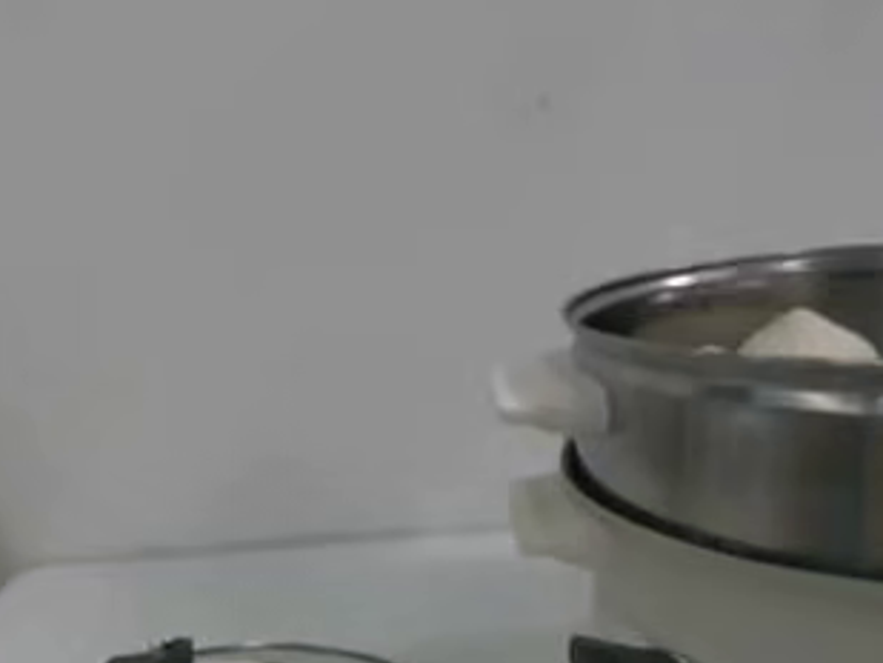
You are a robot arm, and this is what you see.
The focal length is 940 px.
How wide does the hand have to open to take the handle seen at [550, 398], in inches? 1.9 inches
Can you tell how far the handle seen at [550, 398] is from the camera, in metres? 0.389 metres
